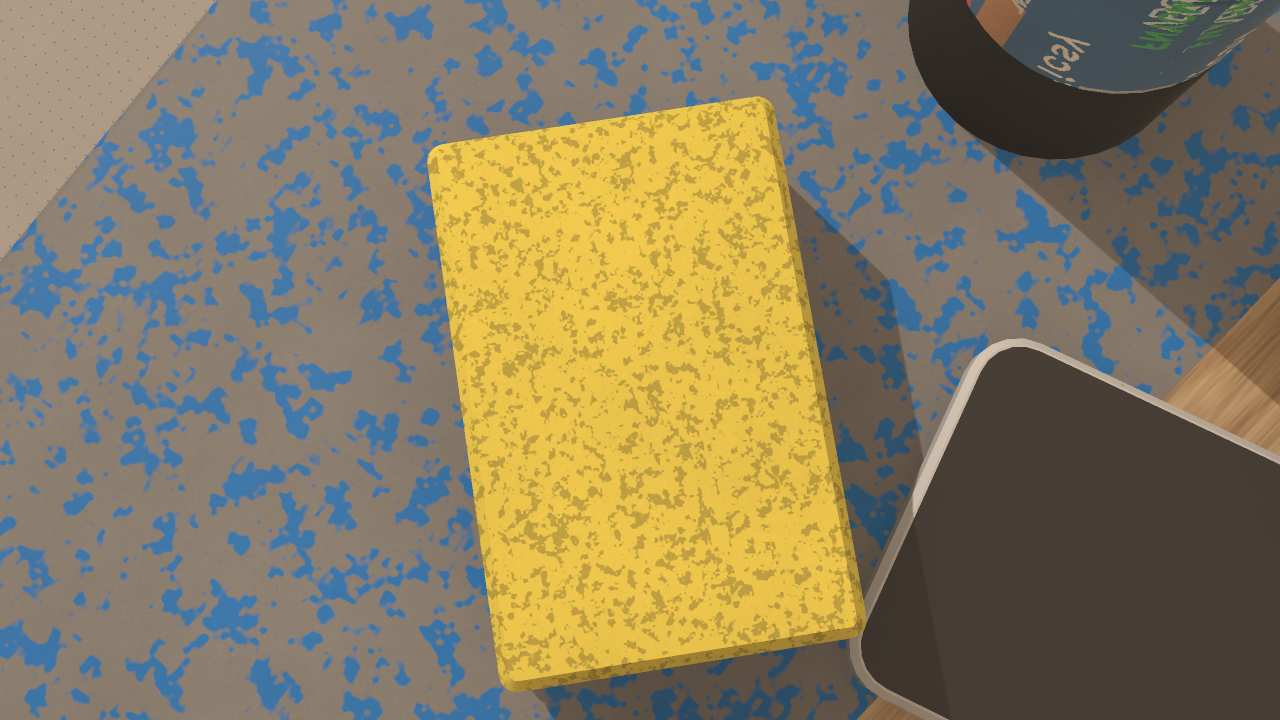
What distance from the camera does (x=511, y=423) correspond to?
249 millimetres

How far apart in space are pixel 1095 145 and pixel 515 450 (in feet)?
0.441

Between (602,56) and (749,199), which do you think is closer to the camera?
(749,199)

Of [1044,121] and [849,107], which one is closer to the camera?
[1044,121]

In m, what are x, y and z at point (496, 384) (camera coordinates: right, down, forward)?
(-0.026, 0.004, 0.250)

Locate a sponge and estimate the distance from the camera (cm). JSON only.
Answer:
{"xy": [642, 395], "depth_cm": 25.0}

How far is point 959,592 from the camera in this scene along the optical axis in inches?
10.59

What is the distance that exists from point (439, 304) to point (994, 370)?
0.113 metres

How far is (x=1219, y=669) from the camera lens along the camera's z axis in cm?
26.7

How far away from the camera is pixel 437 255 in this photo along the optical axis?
0.945ft

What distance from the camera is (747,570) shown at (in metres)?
0.245

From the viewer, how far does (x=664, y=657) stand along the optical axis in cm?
24.2

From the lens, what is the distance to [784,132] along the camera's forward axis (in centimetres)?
29.2

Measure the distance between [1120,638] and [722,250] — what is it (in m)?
0.107

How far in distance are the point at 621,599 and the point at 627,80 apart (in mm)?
113

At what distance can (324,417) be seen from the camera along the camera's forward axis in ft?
0.927

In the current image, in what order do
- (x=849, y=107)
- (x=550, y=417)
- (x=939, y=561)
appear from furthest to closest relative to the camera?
1. (x=849, y=107)
2. (x=939, y=561)
3. (x=550, y=417)

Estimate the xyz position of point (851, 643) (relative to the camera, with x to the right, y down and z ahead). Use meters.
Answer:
(0.041, 0.055, 0.269)
